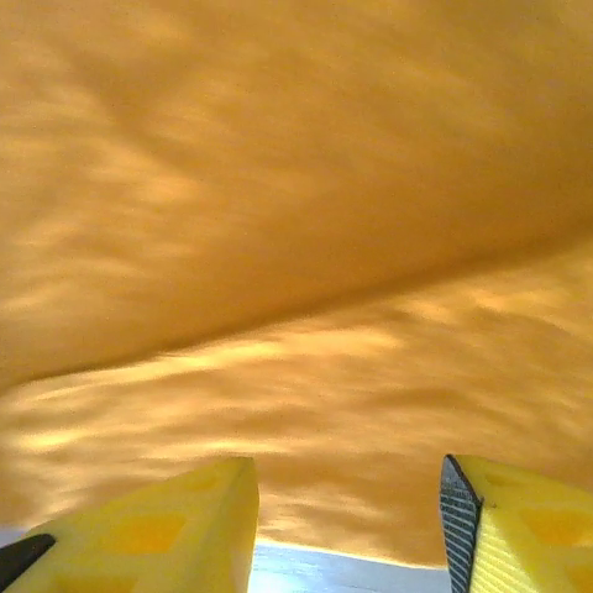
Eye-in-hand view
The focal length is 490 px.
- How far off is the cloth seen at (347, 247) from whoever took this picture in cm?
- The cloth seen at (347, 247) sits about 15.5cm away.
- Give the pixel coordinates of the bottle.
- This photo doesn't show any bottle.
